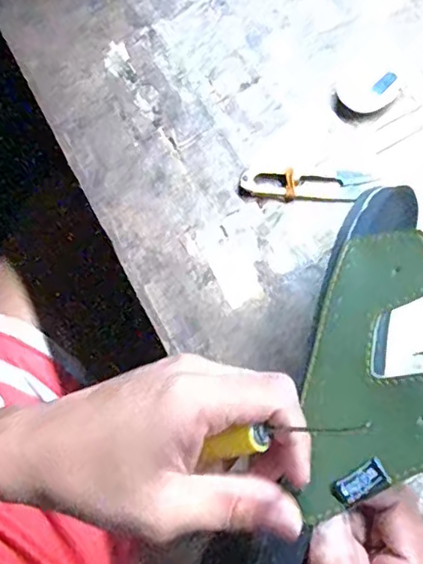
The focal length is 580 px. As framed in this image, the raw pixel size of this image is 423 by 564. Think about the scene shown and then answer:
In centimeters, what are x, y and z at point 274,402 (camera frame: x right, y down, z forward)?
(2.8, 5.0, 25.9)

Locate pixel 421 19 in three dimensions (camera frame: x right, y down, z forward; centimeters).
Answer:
(17.4, -21.6, 44.2)

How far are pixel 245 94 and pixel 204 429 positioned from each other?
275 mm

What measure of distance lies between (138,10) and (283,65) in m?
0.133

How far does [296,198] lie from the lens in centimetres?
40.5

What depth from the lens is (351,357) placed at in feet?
0.932

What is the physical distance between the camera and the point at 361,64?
0.436 metres

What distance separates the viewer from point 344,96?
1.405ft

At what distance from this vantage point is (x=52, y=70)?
0.446m

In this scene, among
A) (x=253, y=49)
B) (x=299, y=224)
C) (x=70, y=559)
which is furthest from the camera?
(x=70, y=559)

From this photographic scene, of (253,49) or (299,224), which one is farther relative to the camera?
(253,49)

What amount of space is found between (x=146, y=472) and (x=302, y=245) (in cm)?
19.1

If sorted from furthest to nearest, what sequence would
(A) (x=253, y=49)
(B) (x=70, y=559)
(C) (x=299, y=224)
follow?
(B) (x=70, y=559), (A) (x=253, y=49), (C) (x=299, y=224)

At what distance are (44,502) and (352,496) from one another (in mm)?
139

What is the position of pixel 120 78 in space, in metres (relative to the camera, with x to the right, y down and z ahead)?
(-0.071, -0.164, 0.443)

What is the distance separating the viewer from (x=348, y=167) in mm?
412

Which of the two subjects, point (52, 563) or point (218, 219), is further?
point (52, 563)

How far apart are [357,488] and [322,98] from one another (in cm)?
28.4

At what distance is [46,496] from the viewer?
0.924 feet

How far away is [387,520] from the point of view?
280mm

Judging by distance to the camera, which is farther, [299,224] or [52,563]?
[52,563]

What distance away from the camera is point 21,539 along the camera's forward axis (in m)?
0.481

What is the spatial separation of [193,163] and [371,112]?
0.142 m
